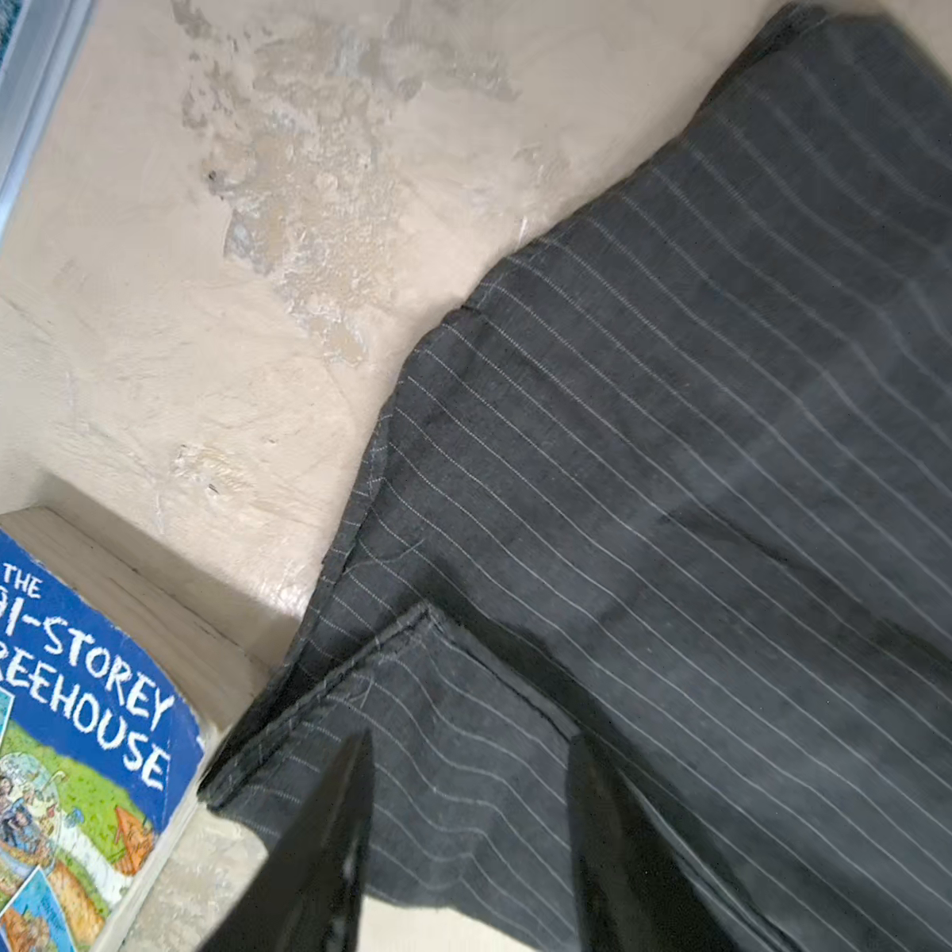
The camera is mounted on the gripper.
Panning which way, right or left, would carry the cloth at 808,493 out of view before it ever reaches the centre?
left

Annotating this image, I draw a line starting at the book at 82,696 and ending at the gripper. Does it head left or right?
right

